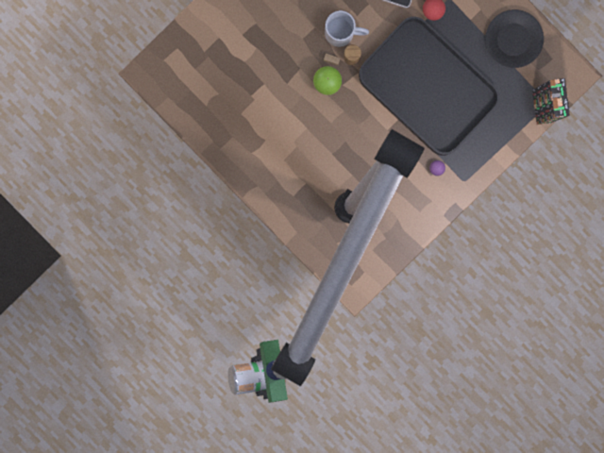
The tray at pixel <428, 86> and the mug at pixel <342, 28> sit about 0.26 meters from each other.
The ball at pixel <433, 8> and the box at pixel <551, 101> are 0.37 meters apart.
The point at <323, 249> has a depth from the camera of 2.43 meters.
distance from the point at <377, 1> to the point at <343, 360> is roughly 1.19 meters
